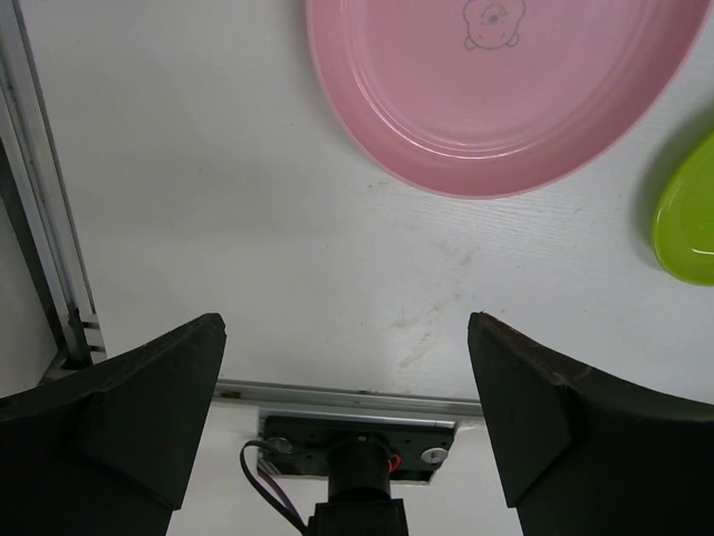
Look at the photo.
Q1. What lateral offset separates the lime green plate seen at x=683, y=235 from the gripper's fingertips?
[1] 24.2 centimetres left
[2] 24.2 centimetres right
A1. [2]

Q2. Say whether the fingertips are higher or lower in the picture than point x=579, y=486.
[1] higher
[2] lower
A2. [1]

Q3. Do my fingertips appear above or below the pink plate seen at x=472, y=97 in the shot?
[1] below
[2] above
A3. [1]

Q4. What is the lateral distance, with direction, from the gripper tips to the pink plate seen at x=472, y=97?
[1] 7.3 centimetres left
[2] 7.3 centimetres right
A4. [2]

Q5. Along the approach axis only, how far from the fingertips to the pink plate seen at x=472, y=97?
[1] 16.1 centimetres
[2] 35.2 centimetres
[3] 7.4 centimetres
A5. [1]

